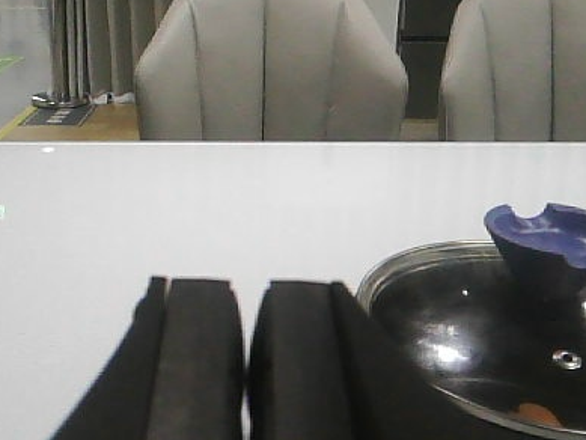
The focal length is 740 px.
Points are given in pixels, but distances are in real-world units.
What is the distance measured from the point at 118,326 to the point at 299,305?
1.413 ft

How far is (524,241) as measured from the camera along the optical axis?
346 mm

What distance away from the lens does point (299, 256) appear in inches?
24.67

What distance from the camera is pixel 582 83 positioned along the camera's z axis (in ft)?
4.459

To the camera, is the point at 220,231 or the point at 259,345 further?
the point at 220,231

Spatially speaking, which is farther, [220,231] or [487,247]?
[220,231]

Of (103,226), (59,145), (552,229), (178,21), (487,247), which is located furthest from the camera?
(178,21)

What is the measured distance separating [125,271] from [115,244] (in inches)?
2.11

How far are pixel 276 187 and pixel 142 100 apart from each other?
0.556m

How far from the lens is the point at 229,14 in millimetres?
1329

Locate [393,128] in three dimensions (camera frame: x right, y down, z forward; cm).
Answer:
(17.6, -15.9, 128.7)

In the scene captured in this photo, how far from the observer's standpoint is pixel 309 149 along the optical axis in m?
0.894

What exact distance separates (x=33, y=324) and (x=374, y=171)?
17.09 inches

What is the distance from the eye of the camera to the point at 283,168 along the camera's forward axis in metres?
0.833

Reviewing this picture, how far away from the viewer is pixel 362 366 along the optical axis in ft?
0.299

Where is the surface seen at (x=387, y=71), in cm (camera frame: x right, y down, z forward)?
(16.5, -25.7, 127.4)

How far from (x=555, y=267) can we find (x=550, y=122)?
113.1 cm

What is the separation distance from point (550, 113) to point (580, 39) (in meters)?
0.142

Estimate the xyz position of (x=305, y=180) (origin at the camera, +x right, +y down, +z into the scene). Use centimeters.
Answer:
(1.3, -4.3, 79.9)

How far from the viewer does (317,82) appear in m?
1.346

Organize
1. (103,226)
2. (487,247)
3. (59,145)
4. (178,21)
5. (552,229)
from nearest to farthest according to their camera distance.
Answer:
(552,229) < (487,247) < (103,226) < (59,145) < (178,21)

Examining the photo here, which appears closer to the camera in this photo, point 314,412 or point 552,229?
point 314,412

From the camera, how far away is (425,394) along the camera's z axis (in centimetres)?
8.7
